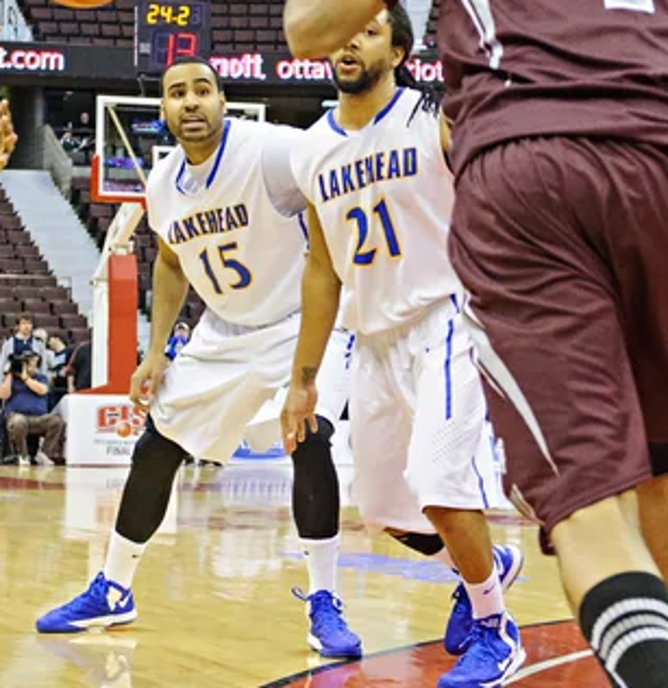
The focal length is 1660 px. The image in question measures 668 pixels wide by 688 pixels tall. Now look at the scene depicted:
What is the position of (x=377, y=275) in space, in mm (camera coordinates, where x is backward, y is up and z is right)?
(-5019, 206, 130)

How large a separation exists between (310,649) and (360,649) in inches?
7.9

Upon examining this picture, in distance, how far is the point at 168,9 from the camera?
24.2 meters

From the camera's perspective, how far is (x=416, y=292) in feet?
16.4

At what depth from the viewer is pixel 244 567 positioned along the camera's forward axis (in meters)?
7.95

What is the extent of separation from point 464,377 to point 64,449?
13.7 m

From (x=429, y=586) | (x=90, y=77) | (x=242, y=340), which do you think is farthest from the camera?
(x=90, y=77)

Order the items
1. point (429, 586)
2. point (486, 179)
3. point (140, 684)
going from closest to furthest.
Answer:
point (486, 179) → point (140, 684) → point (429, 586)

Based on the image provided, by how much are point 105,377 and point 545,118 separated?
616 inches

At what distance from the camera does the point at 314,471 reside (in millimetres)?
5547

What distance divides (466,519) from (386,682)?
533 millimetres

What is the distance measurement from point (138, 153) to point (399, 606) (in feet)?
62.7

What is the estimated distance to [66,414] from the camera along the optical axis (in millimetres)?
17436

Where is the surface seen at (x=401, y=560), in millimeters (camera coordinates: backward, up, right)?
(-8467, -1096, 339)

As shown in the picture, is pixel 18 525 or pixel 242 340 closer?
pixel 242 340

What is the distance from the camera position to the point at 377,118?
197 inches

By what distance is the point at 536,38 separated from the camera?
2.69m

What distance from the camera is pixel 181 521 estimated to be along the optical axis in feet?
35.1

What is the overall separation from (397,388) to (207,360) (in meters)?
0.93

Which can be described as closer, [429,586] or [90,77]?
[429,586]

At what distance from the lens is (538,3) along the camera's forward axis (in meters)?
2.71

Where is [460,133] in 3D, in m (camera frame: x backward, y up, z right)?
(-2.82, 0.35, 0.21)
